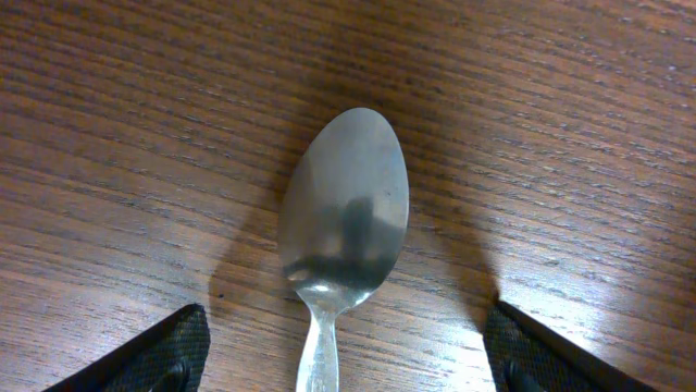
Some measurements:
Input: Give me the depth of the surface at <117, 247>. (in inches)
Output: The surface at <117, 247> lies at roughly 3.8 inches from the camera.
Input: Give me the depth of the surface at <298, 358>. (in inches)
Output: The surface at <298, 358> lies at roughly 4.2 inches from the camera.
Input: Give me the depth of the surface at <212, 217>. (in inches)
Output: The surface at <212, 217> lies at roughly 3.6 inches from the camera.
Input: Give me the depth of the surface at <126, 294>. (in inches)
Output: The surface at <126, 294> lies at roughly 4.0 inches from the camera.
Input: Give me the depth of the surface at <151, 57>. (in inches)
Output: The surface at <151, 57> lies at roughly 3.2 inches from the camera.
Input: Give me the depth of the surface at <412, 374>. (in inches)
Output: The surface at <412, 374> lies at roughly 4.2 inches from the camera.
